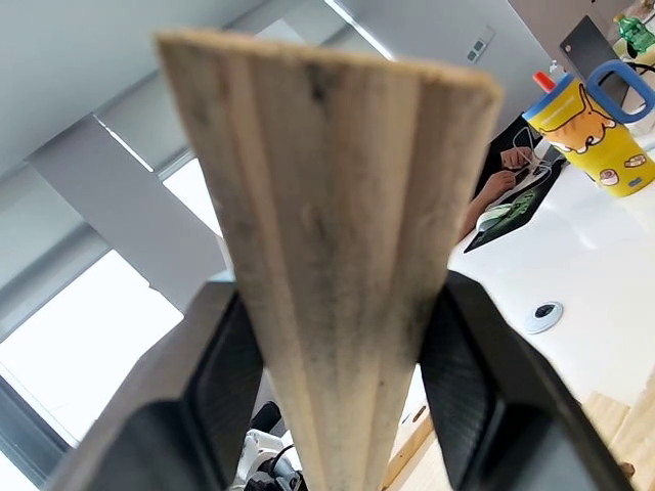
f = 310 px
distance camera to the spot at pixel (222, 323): 65 mm
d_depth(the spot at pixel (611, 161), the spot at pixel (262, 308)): 397 mm
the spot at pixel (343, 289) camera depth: 66 mm
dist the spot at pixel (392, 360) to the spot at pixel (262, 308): 36 mm
